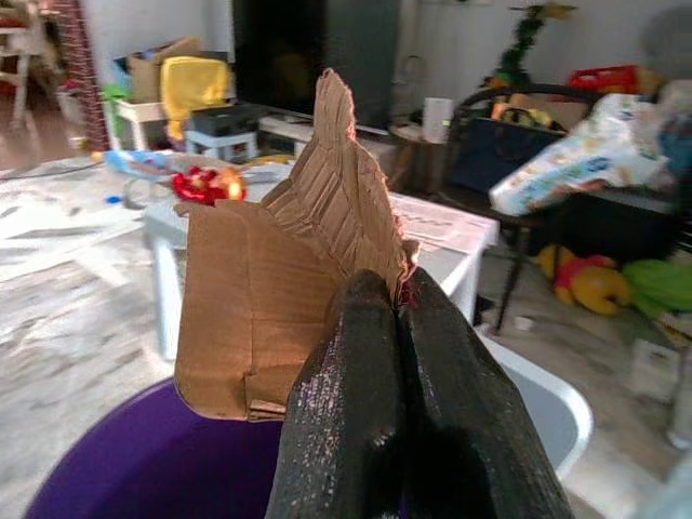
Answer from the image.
Q1. Compare the depth of pixel x=545, y=182 and the cardboard at x=287, y=291; which is closer to the camera?
A1. Looks like the cardboard at x=287, y=291.

Q2. Find the depth of pixel x=261, y=316.
A2. Estimated at 13.5cm.

Q3. Can you tell me which is farther away, pixel x=635, y=486 or pixel x=492, y=368?
A3. Pixel x=635, y=486, by depth.

Q4. Does pixel x=122, y=362 or pixel x=461, y=248 sit farther from the camera?
A4. Pixel x=122, y=362 is the farther one.

Q5. How far off is pixel x=545, y=182 from the cardboard at x=287, y=291?
A5. Looks like 119.9cm.

Q6. Pixel x=261, y=316 from pixel x=492, y=368, distance?
A6. About 8.4cm apart.

Q7. Q: distance between pixel x=122, y=362 and pixel x=669, y=427?
A7. Best guess: 142.8cm.

Q8. distance from camera to pixel x=669, y=427?
A8. Roughly 108.3cm.

